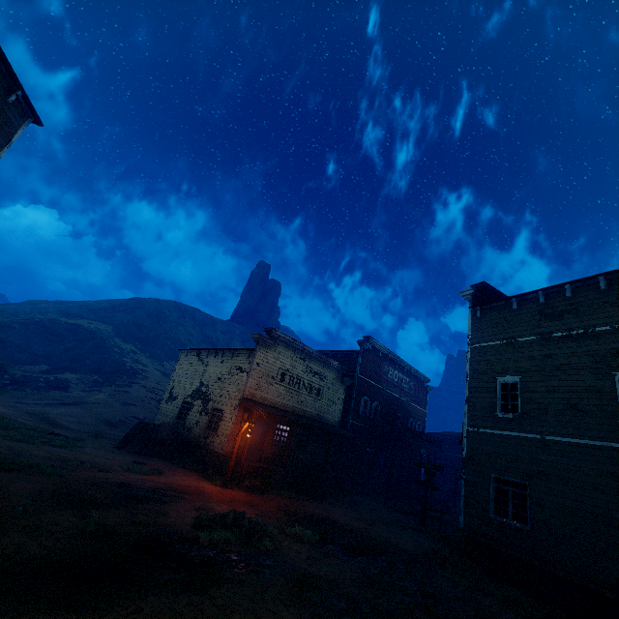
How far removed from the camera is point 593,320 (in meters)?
11.6

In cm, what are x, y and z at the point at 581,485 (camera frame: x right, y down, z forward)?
(895, 577, 1017)

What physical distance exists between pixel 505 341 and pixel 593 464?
5.45 meters

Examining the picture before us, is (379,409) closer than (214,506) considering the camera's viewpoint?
No

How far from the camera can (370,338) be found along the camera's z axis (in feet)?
96.3

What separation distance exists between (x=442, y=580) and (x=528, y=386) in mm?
7790

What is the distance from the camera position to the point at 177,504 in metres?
10.3

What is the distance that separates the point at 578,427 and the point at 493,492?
4088 mm

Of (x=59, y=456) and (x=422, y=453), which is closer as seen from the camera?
(x=59, y=456)

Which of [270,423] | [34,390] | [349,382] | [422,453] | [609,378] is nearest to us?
[609,378]

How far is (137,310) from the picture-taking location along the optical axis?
201ft

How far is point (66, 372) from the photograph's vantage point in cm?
3662

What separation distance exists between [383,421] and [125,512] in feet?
74.7

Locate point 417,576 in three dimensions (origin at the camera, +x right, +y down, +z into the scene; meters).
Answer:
(3.23, 8.01, 9.27)

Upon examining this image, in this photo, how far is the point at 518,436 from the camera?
40.3 ft

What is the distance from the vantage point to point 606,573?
354 inches

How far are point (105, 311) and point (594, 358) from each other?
67494 mm

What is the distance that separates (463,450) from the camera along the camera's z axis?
1397 cm

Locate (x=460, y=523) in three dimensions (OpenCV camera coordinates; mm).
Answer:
(6312, 8934, 12906)

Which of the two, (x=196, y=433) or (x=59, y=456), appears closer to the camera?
(x=59, y=456)

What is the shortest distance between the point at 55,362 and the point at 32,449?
110ft

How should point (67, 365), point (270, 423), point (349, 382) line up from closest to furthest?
point (270, 423) < point (349, 382) < point (67, 365)

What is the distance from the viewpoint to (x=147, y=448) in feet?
57.5
